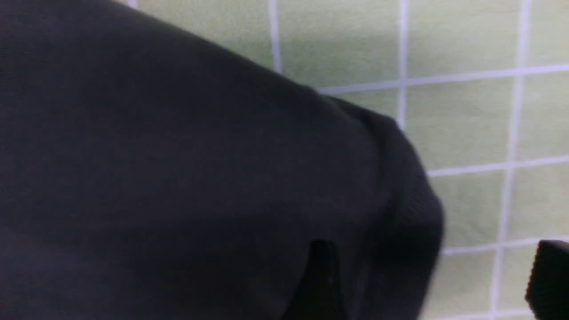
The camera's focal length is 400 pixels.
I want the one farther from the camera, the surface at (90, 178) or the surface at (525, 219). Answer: The surface at (525, 219).
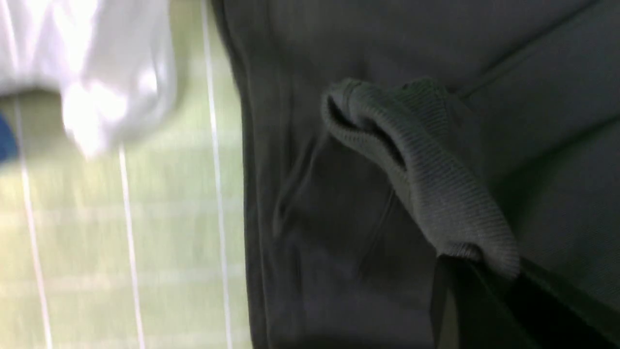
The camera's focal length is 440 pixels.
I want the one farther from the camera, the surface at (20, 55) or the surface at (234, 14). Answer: The surface at (234, 14).
